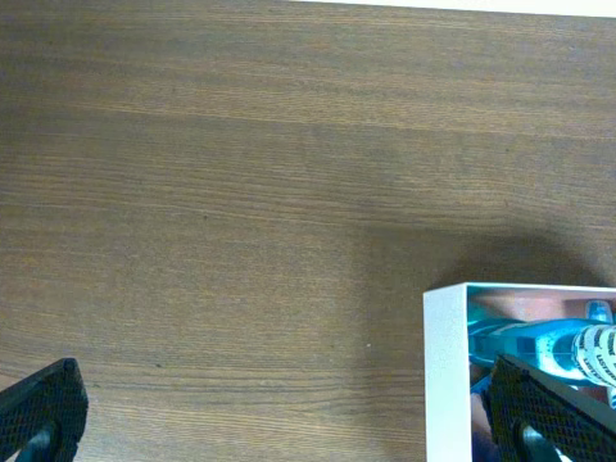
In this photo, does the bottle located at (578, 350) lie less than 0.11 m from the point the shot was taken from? No.
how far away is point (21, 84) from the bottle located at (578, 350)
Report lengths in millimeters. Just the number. 547
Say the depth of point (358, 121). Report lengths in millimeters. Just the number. 432
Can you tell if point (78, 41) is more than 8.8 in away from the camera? Yes.
